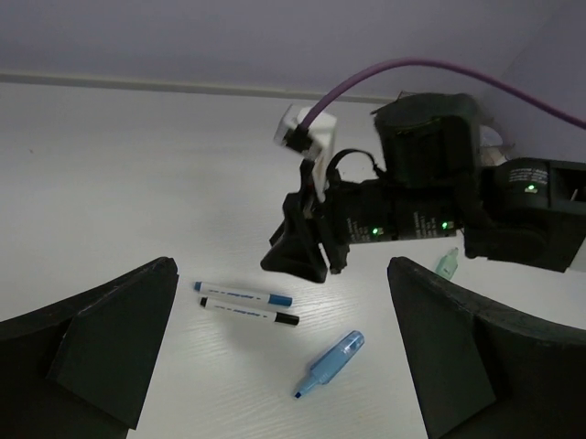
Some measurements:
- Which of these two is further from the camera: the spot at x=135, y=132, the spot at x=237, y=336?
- The spot at x=135, y=132.
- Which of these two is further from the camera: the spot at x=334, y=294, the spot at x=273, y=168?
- The spot at x=273, y=168.
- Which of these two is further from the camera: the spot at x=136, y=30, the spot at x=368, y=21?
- The spot at x=368, y=21.
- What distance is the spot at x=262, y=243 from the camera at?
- 496mm.
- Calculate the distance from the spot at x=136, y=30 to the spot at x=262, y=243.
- 384mm.
